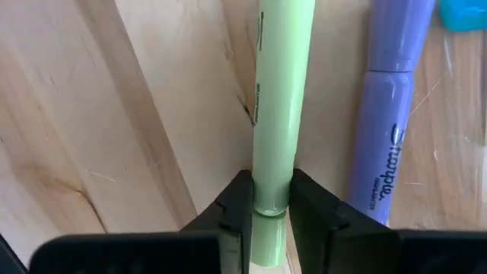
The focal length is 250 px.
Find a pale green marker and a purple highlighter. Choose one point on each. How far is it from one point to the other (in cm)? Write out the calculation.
Pale green marker: pixel (284, 14), depth ≈ 7.1 cm
Purple highlighter: pixel (401, 16), depth ≈ 7.3 cm
Offset across the image ≈ 3.5 cm
Depth offset = 7.3 - 7.1 = 0.2 cm
Distance = √(offset across the image² + depth offset²) = √(3.5² + 0.2²) = 3.5 cm
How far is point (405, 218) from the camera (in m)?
0.114
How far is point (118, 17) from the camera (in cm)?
8.3
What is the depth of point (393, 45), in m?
0.076
